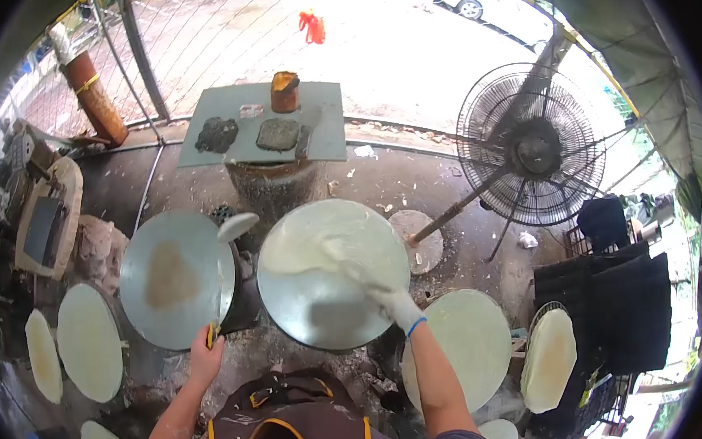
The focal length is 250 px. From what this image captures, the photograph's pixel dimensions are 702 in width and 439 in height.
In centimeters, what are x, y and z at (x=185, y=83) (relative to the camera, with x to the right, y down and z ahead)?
(-147.1, -126.2, 167.1)

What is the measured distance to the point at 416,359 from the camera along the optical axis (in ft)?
1.442

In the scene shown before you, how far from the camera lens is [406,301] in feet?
1.725

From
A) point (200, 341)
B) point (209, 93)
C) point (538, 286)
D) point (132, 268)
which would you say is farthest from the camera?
point (538, 286)

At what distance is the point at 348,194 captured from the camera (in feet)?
5.450

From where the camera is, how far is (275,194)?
0.758 meters

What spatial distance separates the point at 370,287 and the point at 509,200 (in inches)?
21.08

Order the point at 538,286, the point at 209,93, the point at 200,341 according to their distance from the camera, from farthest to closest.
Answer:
the point at 538,286 > the point at 209,93 > the point at 200,341

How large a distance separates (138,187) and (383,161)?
1917 millimetres

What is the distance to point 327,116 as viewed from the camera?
0.712 meters

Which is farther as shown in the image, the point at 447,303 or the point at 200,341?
the point at 447,303

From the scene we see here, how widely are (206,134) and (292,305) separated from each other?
50.1 cm

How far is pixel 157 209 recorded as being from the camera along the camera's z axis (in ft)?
4.492

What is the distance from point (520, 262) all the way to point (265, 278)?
2.087m

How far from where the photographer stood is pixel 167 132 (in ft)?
5.583

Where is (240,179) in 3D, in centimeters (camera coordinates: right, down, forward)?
(-32.8, -12.3, 69.8)

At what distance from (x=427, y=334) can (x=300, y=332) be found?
0.967 feet

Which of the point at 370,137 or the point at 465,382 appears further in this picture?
the point at 370,137

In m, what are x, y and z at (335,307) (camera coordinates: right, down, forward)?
(-0.036, 0.208, 0.575)

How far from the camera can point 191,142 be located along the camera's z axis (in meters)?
0.600

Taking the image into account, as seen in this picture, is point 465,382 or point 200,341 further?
point 465,382

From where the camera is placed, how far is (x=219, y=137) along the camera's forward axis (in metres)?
0.589

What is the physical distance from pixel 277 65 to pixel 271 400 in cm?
201.6
